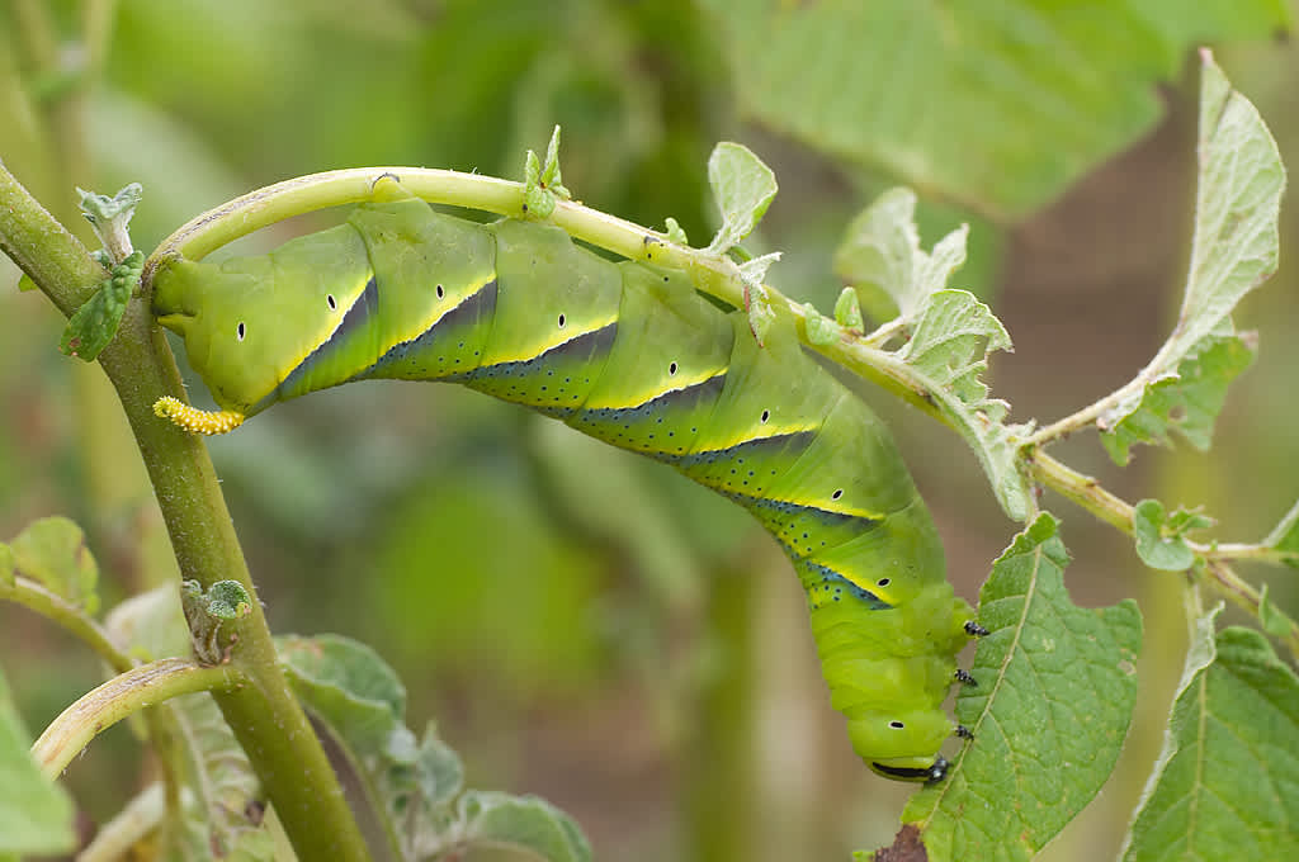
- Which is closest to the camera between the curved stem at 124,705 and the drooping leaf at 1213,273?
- The curved stem.
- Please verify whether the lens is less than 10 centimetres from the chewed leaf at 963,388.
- No.
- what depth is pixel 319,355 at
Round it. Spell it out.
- Twenty-one centimetres.
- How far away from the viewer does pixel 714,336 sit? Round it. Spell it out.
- Twenty-four centimetres.
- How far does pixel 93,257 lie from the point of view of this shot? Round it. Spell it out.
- Eighteen centimetres.
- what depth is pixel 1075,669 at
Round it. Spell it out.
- Twenty centimetres.
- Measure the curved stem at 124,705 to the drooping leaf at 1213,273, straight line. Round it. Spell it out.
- Thirteen centimetres.
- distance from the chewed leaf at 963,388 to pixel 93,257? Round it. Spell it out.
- Nine centimetres.
